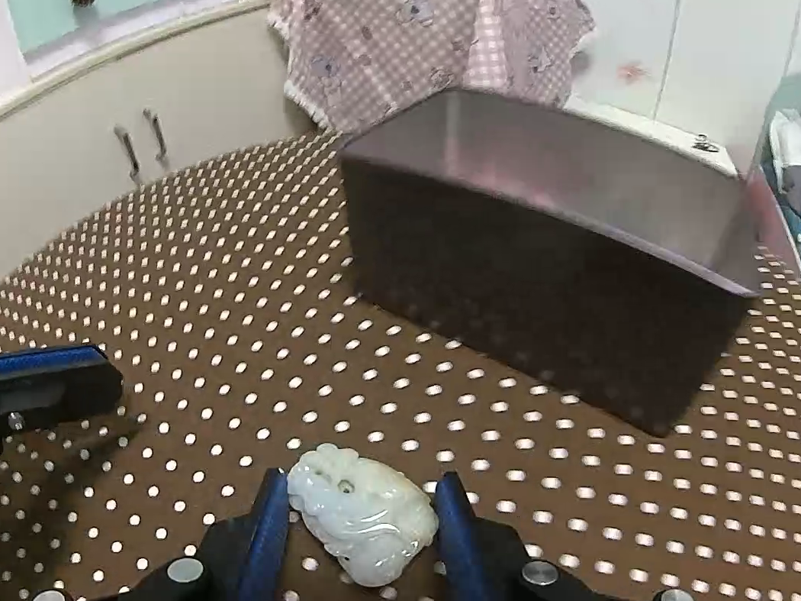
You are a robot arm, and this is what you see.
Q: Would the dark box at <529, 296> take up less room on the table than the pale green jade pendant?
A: No.
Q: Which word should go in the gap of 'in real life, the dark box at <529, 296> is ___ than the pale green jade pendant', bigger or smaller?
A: Bigger.
